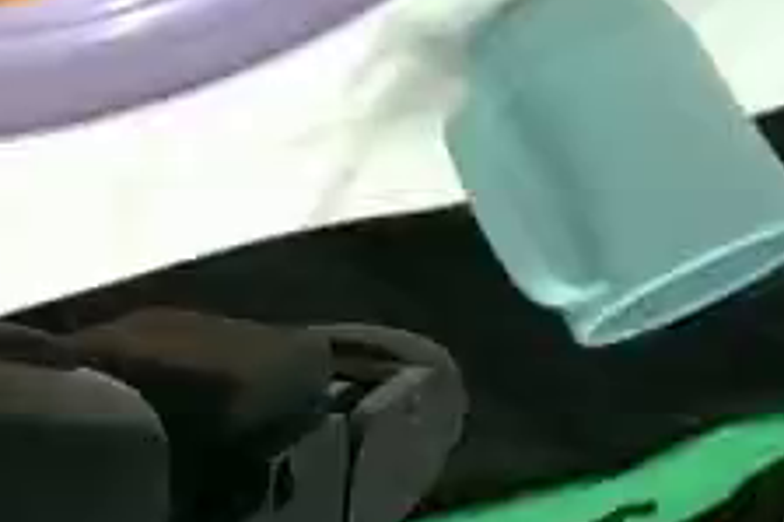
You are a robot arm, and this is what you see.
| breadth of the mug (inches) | 3.3 |
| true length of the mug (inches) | 4.6 |
